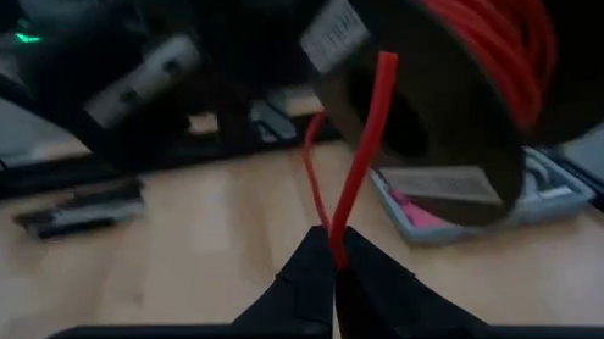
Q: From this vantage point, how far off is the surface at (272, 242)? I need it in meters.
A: 0.419 m
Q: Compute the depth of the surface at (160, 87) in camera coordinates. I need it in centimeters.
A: 15.5 cm
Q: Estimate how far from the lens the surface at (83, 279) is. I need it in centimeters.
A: 39.7 cm
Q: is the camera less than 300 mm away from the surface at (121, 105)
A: yep
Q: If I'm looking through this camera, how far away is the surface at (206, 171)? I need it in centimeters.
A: 55.6 cm
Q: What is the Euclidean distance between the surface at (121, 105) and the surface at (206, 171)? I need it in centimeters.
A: 41.6 cm
